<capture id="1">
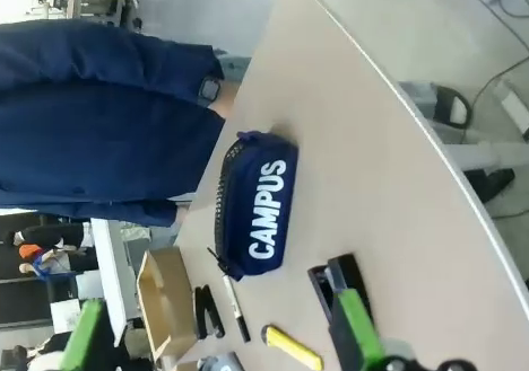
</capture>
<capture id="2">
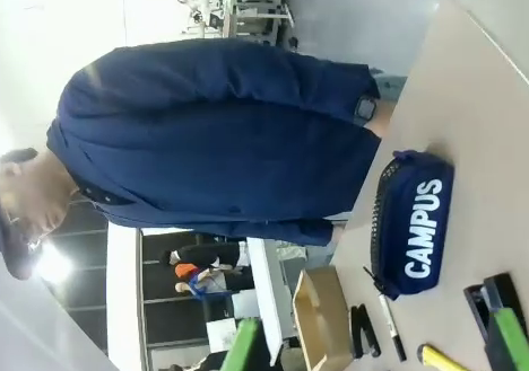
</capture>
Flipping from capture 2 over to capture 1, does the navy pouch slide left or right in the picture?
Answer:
left
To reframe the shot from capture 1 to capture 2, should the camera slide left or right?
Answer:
left
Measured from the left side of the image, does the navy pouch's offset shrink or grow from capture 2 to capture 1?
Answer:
shrink
